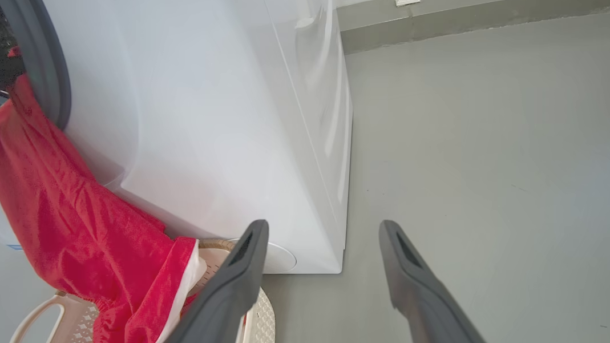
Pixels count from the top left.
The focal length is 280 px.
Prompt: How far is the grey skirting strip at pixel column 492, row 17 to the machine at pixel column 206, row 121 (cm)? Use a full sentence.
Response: A string stretched from the grey skirting strip at pixel column 492, row 17 to the machine at pixel column 206, row 121 would measure 89.5 cm.

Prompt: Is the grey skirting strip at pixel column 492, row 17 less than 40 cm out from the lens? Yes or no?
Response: No

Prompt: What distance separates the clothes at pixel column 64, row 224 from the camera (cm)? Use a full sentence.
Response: From the lens, the clothes at pixel column 64, row 224 are about 27.3 cm away.

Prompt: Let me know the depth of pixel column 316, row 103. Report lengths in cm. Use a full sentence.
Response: The depth at pixel column 316, row 103 is 32.6 cm.

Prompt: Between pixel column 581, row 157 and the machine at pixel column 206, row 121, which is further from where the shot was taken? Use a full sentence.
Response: Between the machine at pixel column 206, row 121 and pixel column 581, row 157, the one lying at greater depth is pixel column 581, row 157.

